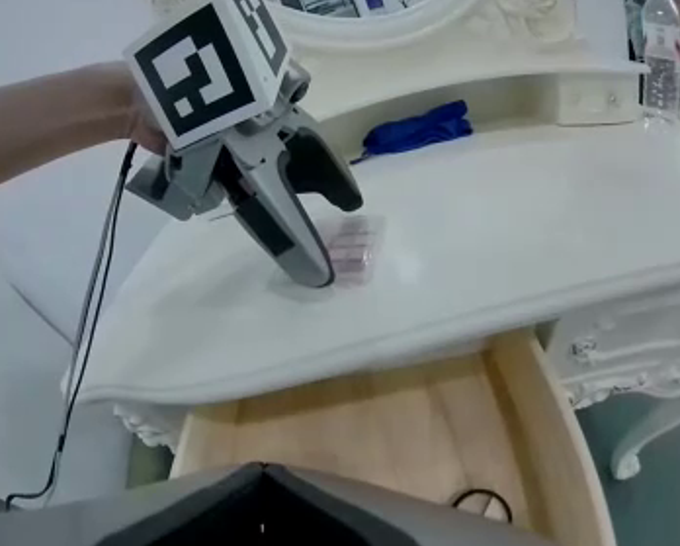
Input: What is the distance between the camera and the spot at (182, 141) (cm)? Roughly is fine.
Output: 14 cm, roughly.
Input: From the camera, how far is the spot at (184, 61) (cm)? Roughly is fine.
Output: Roughly 12 cm from the viewpoint.
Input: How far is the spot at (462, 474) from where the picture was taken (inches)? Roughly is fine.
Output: Depth: 9 in.
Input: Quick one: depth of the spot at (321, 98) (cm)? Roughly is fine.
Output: Roughly 45 cm from the viewpoint.
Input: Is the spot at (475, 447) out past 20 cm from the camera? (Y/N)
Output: Y
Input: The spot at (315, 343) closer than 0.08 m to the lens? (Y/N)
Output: N
